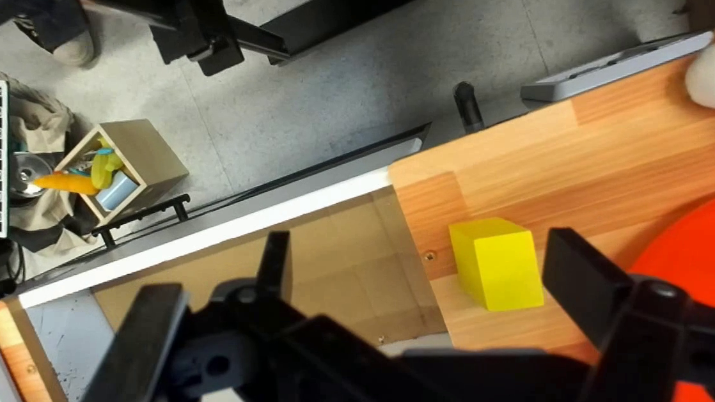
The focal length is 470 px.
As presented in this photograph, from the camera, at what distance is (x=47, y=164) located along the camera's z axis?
35.82 inches

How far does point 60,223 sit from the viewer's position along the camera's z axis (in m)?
0.998

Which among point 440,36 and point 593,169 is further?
point 440,36

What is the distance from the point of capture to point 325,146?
0.905m

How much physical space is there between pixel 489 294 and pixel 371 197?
0.157 m

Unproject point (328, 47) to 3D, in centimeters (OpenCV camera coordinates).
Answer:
(-5.4, -28.4, 86.1)

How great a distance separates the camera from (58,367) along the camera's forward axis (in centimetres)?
40.4

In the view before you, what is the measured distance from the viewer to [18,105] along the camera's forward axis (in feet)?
2.987

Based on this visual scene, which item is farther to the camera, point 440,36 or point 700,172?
point 440,36

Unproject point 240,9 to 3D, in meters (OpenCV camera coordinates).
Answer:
(-0.222, -0.364, 0.878)

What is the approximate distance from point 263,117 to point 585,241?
0.827 meters

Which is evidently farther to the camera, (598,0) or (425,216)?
(598,0)

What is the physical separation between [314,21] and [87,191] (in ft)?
1.705

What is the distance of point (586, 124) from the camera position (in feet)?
0.849

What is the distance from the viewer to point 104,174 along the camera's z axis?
82.1cm

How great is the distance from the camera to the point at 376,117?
0.873 metres

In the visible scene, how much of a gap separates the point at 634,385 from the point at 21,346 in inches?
18.05

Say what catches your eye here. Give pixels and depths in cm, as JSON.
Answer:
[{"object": "yellow block", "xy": [497, 265], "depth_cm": 24.0}]
